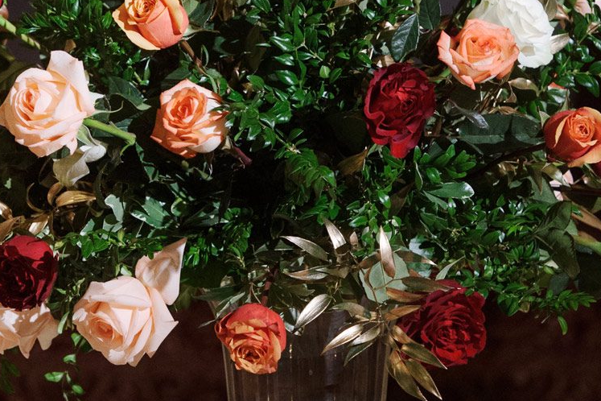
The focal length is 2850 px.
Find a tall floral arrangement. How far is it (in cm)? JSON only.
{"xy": [283, 64], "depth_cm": 236.3}
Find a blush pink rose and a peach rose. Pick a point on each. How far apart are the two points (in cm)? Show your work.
Blush pink rose: pixel (48, 105), depth ~ 228.7 cm
Peach rose: pixel (132, 307), depth ~ 232.0 cm
Gap in the image plane ~ 17.7 cm
Depth gap = 232.0 - 228.7 = 3.3 cm
Total distance = sqrt(gap in the image plane**2 + depth gap**2) = sqrt(17.7**2 + 3.3**2) = 18.0 cm
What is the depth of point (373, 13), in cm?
238.2
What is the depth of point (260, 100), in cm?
234.6
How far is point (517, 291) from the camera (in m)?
2.454
